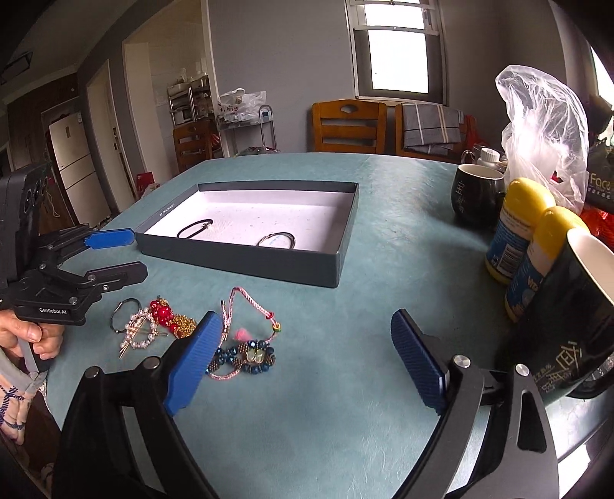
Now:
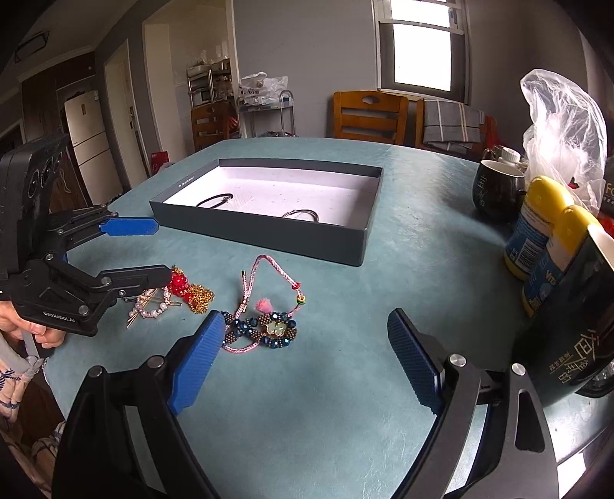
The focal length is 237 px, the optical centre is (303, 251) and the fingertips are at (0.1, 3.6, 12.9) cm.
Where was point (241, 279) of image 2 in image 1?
[221, 308]
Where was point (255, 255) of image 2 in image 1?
[232, 285]
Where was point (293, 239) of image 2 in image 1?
[270, 266]
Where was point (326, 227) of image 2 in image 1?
[300, 253]
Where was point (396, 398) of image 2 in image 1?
[374, 416]
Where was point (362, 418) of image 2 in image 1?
[341, 437]
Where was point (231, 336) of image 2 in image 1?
[214, 365]
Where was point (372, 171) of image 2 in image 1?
[348, 187]
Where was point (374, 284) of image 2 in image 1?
[351, 305]
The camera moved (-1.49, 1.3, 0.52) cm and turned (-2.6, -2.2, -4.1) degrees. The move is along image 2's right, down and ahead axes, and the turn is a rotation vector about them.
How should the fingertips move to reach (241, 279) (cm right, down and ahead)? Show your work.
In image 1: (221, 308)
Lens distortion: too large to triangulate
Estimated depth ≈ 21.4 cm
Right of the camera ≈ -5.8 cm
Down from the camera ≈ 2.5 cm
Offset = (right, down, depth) - fingertips = (-5.8, 2.5, 21.4) - (0.1, 3.6, 12.9) = (-5.9, -1.1, 8.5) cm
Between the fingers? no
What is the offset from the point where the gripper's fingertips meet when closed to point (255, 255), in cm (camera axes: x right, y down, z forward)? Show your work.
In image 1: (232, 285)
Lens distortion: too large to triangulate
Estimated depth ≈ 24.0 cm
Right of the camera = (x - centre x) × depth / focal length = (255 - 303) × 24.0 / 237 = -4.9 cm
Down from the camera = (y - centre y) × depth / focal length = (255 - 251) × 24.0 / 237 = 0.4 cm
Offset = (right, down, depth) - fingertips = (-4.9, 0.4, 24.0) - (0.1, 3.6, 12.9) = (-5.0, -3.2, 11.1) cm
Between the fingers? no
